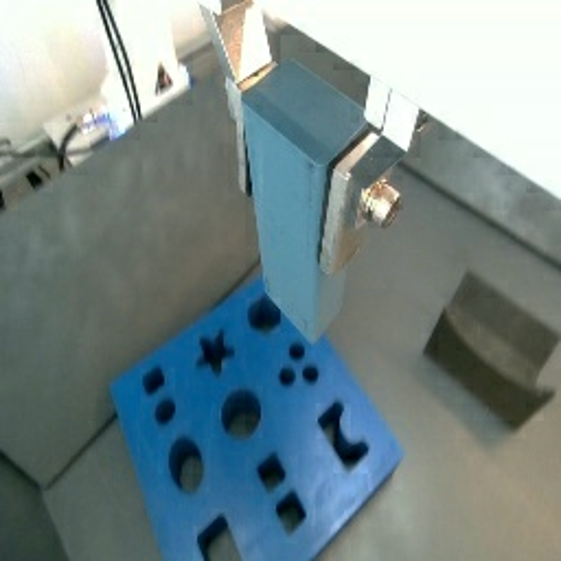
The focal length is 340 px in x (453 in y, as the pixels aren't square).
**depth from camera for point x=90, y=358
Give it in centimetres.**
It's about 40.2 centimetres away.

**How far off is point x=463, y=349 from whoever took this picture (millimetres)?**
396 millimetres or so.

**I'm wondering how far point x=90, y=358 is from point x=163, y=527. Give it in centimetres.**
Best guess: 17.6 centimetres.

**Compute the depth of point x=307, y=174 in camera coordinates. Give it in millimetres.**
About 119 millimetres.

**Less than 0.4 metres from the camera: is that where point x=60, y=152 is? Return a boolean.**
False

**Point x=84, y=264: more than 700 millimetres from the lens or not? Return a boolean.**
False

